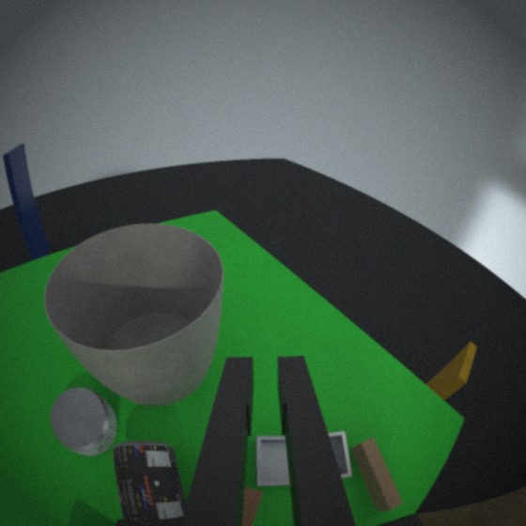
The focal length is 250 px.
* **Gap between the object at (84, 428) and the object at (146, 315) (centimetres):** 1.6
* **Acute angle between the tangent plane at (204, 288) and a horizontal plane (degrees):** 85
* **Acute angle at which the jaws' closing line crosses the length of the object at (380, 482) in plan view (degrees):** 76
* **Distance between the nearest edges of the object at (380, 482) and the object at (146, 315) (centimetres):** 20.5
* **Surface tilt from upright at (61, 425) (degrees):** 90
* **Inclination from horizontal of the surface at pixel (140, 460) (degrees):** 7
